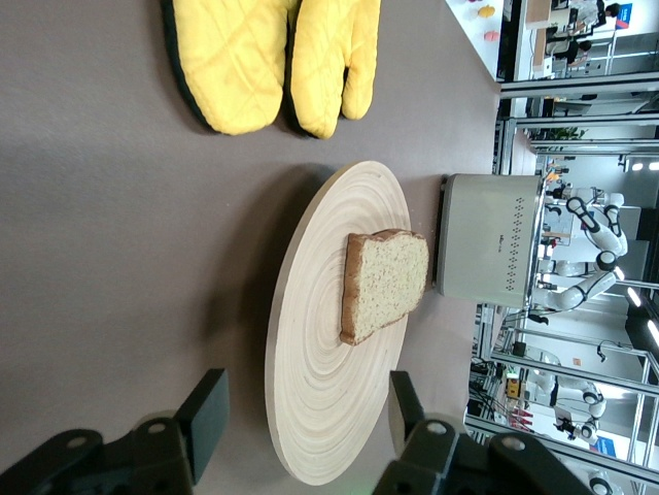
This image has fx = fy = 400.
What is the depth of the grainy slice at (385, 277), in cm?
44.5
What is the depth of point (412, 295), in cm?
48.7
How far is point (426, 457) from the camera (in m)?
0.098
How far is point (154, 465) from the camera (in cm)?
9.1
